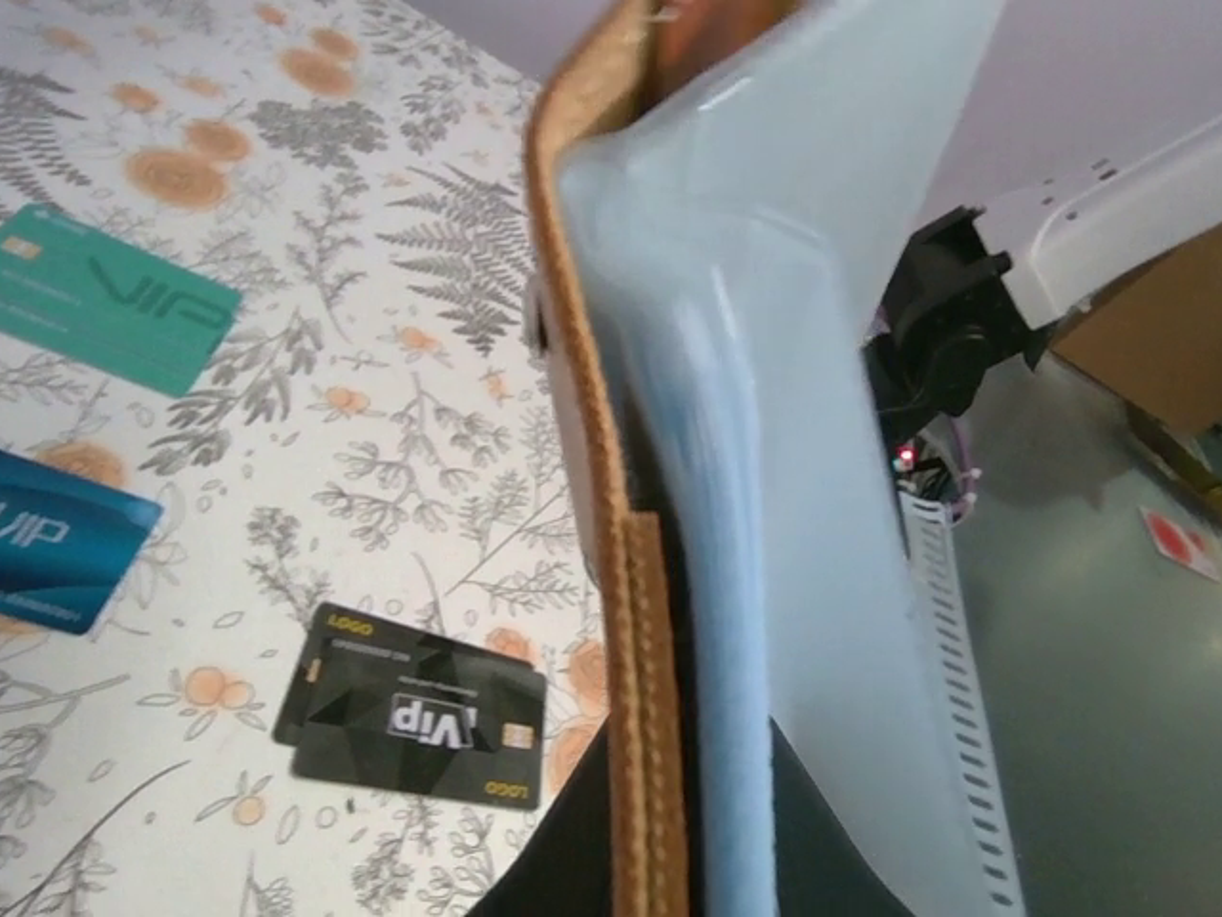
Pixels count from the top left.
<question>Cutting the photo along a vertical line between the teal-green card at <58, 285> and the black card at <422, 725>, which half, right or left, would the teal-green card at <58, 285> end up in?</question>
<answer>left</answer>
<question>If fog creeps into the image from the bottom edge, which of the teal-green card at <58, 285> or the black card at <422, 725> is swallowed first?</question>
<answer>the black card</answer>
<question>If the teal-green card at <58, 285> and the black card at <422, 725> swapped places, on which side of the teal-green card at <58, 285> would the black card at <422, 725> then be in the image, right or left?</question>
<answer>left</answer>
